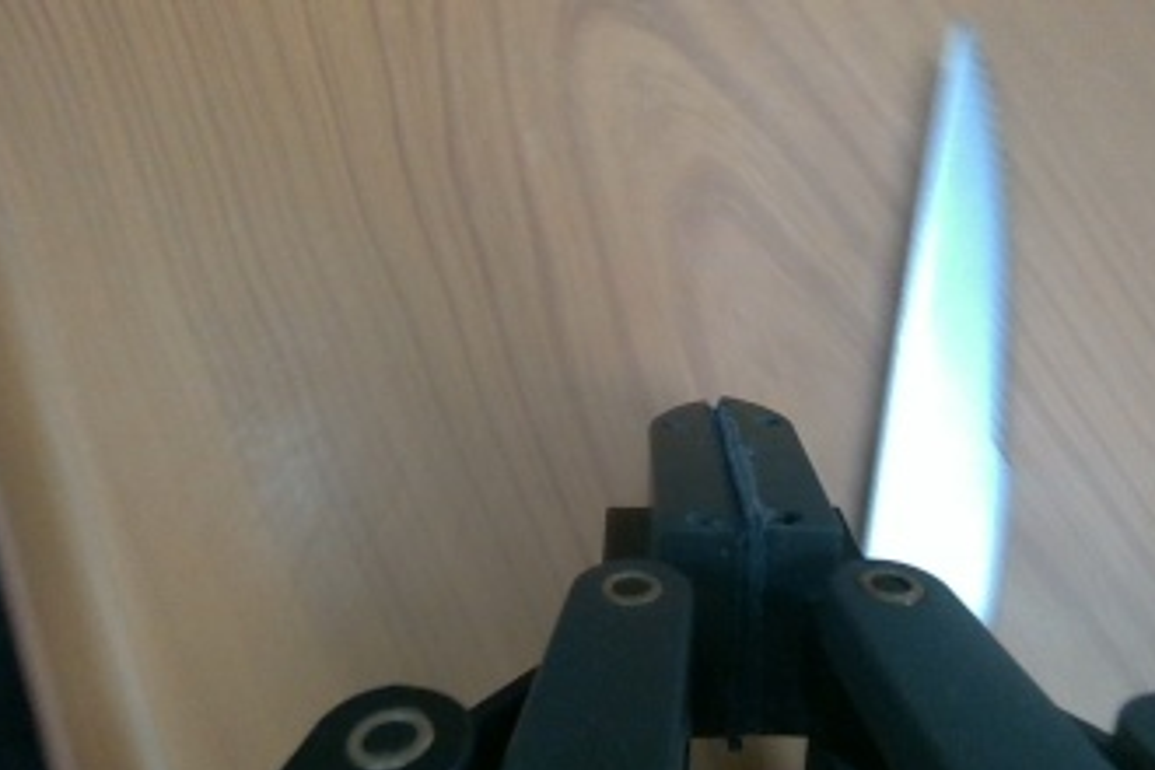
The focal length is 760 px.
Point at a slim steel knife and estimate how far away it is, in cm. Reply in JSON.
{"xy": [950, 334], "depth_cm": 12.8}
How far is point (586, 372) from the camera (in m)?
0.137
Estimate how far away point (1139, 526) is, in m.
0.119
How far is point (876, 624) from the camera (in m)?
0.065
